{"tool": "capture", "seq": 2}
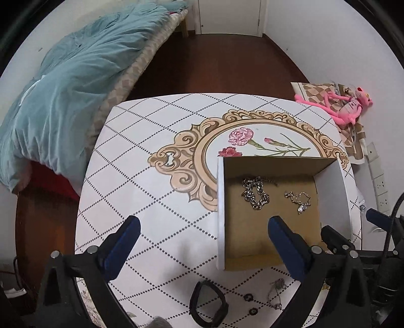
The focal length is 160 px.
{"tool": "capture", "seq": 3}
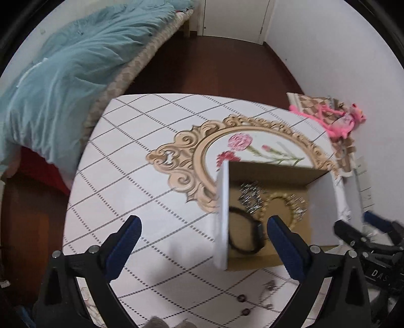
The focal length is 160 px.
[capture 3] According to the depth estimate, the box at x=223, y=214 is 148 millimeters from the camera.
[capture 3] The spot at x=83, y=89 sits 215 millimeters from the camera.
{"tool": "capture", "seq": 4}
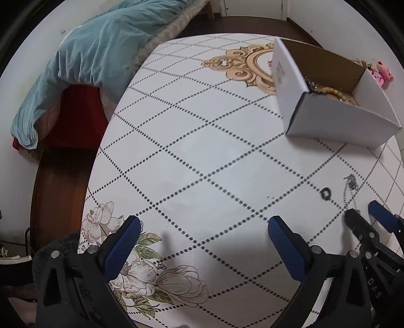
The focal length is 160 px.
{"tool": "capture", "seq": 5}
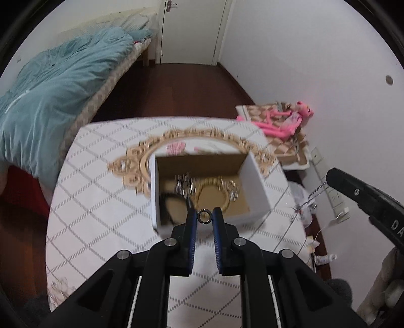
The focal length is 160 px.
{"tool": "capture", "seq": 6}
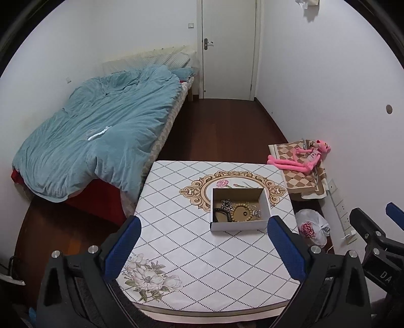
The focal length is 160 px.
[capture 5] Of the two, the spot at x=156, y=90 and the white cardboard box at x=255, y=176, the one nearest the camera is the white cardboard box at x=255, y=176.
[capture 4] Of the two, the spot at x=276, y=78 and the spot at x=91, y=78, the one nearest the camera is the spot at x=276, y=78.
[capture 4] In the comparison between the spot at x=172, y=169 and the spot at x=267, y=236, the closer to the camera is the spot at x=267, y=236.
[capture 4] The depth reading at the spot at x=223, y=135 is 170 millimeters.
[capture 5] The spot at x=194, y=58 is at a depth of 1870 millimeters.
